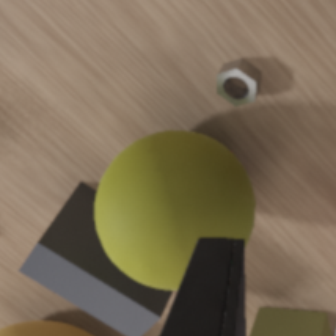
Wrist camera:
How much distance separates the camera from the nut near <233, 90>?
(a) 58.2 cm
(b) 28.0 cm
(b) 28.0 cm

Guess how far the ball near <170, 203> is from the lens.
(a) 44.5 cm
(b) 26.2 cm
(b) 26.2 cm

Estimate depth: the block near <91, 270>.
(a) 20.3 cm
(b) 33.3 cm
(b) 33.3 cm

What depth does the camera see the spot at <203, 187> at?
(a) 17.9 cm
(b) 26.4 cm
(b) 26.4 cm

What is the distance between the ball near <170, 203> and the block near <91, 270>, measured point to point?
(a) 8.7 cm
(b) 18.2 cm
(a) 8.7 cm

